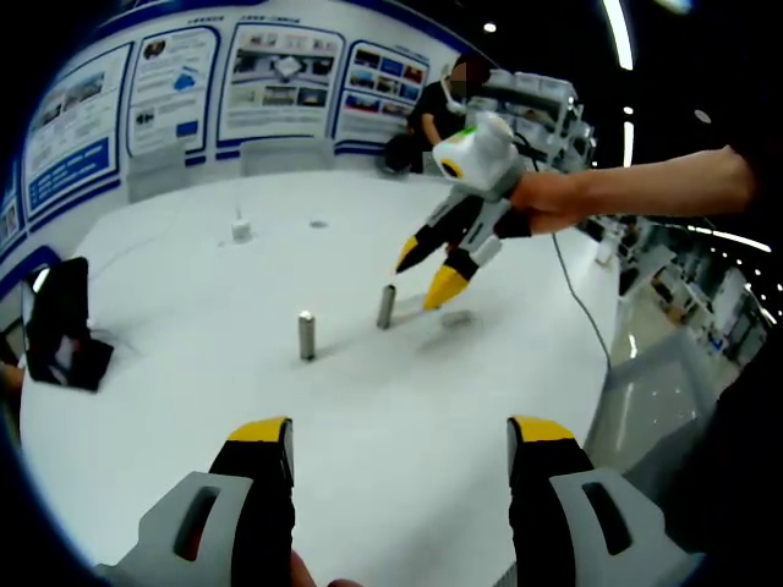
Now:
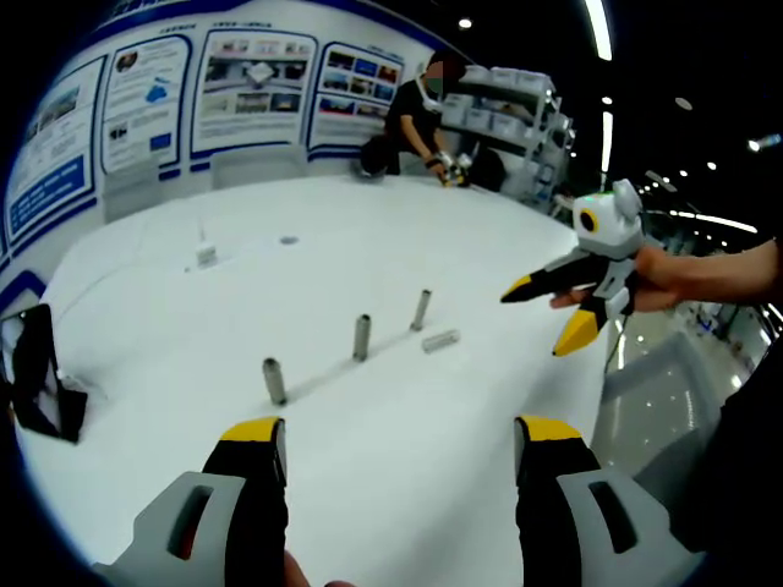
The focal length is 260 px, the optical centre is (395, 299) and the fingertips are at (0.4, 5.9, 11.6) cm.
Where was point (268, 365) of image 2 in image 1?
[302, 320]
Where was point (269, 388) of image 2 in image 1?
[301, 341]
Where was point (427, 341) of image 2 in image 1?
[446, 318]
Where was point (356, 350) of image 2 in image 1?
[380, 319]
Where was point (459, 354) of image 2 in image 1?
[474, 332]
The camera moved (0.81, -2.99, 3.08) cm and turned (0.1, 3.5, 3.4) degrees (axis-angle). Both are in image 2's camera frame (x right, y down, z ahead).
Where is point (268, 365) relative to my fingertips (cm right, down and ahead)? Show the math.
Match in image 1: (302, 320)
Lens distortion: too large to triangulate
Estimated depth ≈ 18.4 cm
Right of the camera ≈ -10.1 cm
Down from the camera ≈ 5.2 cm
Offset = (right, down, depth) - fingertips = (-10.1, 5.2, 18.4) - (0.4, 5.9, 11.6) = (-10.5, -0.7, 6.8) cm
Between the fingers? no
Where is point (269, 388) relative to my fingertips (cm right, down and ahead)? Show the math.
Match in image 1: (301, 341)
Lens distortion: too large to triangulate
Estimated depth ≈ 19.5 cm
Right of the camera ≈ -10.8 cm
Down from the camera ≈ 7.6 cm
Offset = (right, down, depth) - fingertips = (-10.8, 7.6, 19.5) - (0.4, 5.9, 11.6) = (-11.2, 1.7, 7.9) cm
Between the fingers? no
